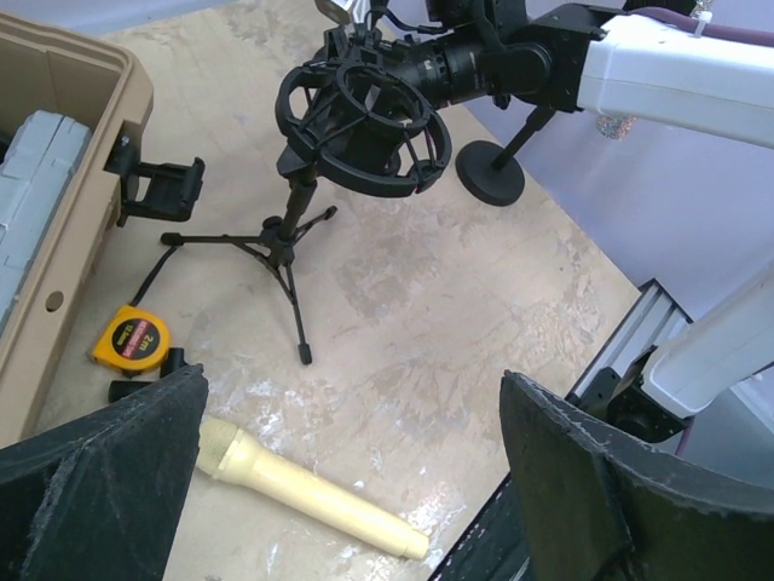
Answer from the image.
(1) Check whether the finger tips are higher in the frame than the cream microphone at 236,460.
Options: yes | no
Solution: yes
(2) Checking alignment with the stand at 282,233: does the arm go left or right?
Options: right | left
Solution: left
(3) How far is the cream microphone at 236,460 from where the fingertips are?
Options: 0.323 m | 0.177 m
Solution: 0.323 m
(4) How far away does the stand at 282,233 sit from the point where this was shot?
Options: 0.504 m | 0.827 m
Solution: 0.504 m
